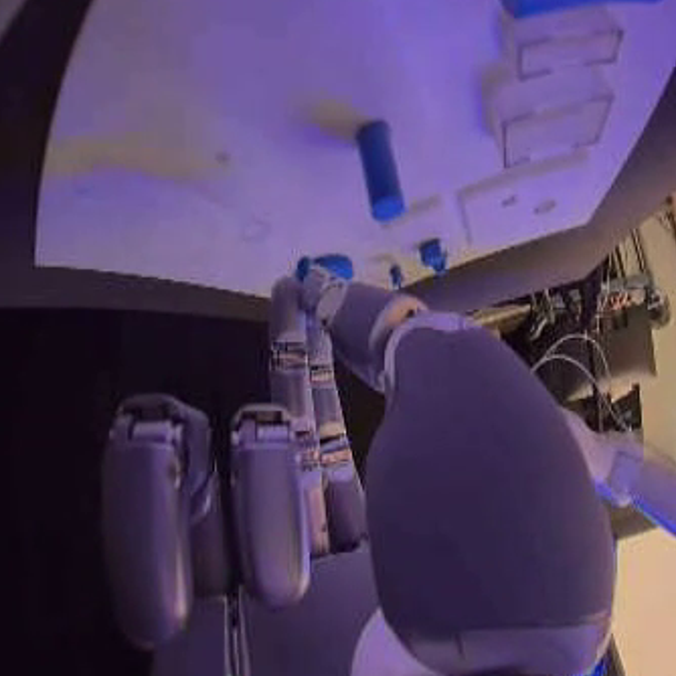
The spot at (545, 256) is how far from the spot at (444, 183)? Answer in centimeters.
A string stretched from the spot at (444, 183) to the spot at (545, 256) would measure 31.3 cm.
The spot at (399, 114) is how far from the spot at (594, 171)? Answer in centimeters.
A string stretched from the spot at (594, 171) to the spot at (399, 114) would measure 19.2 cm.
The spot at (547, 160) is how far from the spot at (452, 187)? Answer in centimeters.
A string stretched from the spot at (452, 187) to the spot at (547, 160) would measure 7.7 cm.
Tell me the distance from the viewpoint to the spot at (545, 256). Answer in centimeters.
The spot at (545, 256) appears at a camera distance of 36.1 cm.
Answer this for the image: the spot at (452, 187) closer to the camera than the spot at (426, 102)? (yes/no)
no
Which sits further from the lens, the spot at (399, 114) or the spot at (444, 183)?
Of the spot at (444, 183) and the spot at (399, 114), the camera is farther from the spot at (444, 183).
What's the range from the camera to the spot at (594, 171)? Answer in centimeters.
The spot at (594, 171) lies at roughly 15.9 cm from the camera.
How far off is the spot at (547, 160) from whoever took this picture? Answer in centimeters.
The camera sees the spot at (547, 160) at a depth of 15.2 cm.
